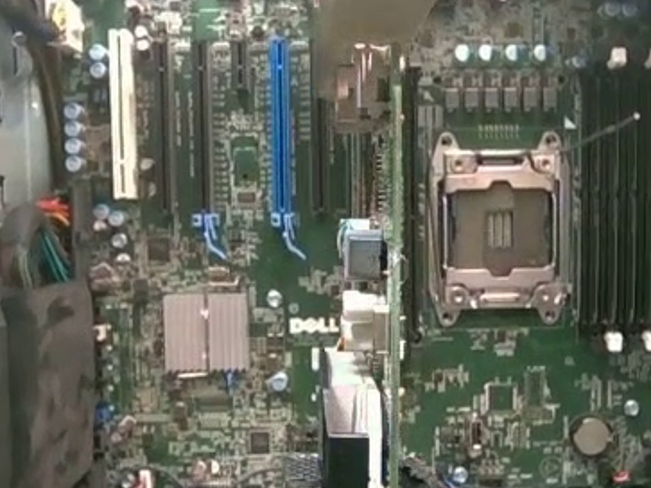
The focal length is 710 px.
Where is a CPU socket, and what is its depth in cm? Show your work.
Position in the image: (497, 201)
Endpoints: (499, 149), (499, 307)
Apparent size = 307 - 149 = 158 px
Actual size: about 8.4 cm
Distance from the camera = focal length * actual size / apparent size = 710 * 8.4 / 158 = 37.7 cm
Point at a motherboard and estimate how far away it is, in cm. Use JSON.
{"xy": [230, 207], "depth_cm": 37.8}
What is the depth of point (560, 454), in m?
0.389
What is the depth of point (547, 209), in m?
0.378
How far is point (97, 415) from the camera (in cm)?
37.5
